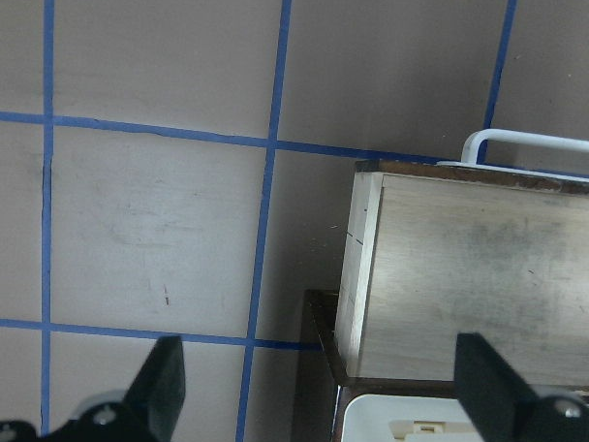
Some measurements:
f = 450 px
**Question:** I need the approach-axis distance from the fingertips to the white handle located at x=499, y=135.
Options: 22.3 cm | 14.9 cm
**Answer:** 22.3 cm

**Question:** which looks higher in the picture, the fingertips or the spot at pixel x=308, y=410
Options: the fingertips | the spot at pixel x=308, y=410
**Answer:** the fingertips

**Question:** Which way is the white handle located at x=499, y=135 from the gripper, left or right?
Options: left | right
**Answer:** right

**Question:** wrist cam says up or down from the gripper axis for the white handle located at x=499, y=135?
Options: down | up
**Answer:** up

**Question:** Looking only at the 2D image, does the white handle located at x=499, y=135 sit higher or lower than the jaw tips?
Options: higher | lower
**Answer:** higher

